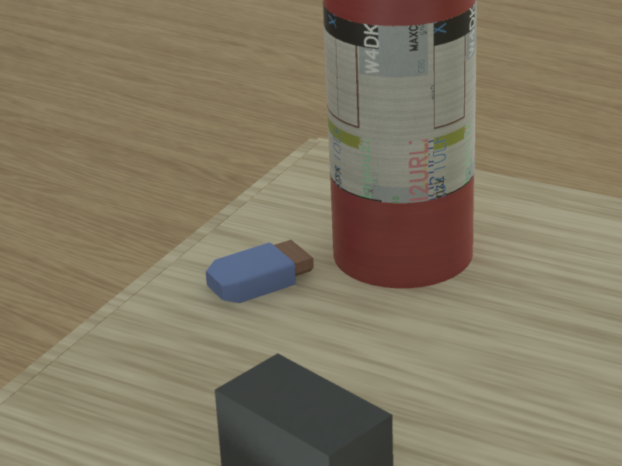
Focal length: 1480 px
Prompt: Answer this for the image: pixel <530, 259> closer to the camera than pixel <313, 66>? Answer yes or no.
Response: Yes.

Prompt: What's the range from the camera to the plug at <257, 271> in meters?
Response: 0.60m or so.

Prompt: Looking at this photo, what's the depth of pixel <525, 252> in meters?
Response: Its depth is about 0.63m.

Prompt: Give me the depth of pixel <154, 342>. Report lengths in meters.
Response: Roughly 0.58m.

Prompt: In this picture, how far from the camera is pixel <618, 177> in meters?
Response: 3.10m from the camera.

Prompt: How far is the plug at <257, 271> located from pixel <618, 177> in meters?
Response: It's about 2.59m.

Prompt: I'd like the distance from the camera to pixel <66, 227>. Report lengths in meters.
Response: I'd say 3.01m.

